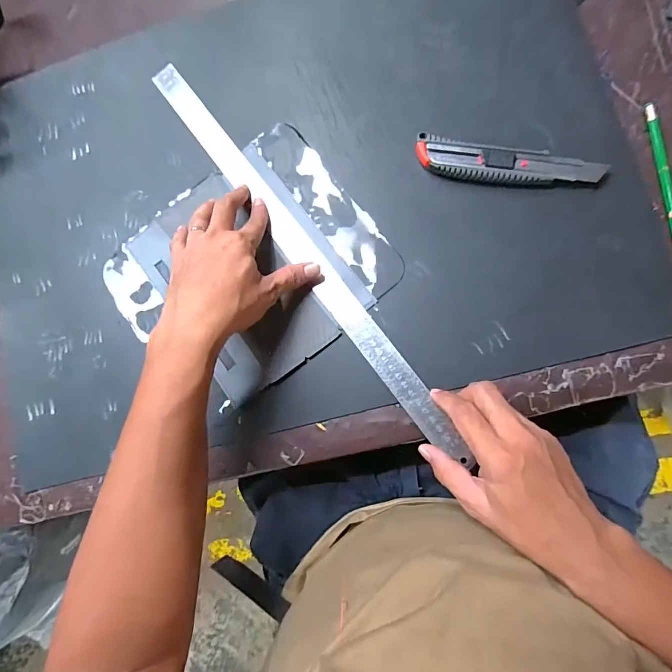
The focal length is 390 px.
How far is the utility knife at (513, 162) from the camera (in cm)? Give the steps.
Edge pixels: (416, 153), (602, 179)
Actual size parallel to the image plane: about 17.8 cm
Size in pixels = sqrt((602 - 416)^2 + (179 - 153)^2) = 188 px
Depth = focal length * actual size / size in pixels = 390 * 17.8 / 188 = 36.9 cm
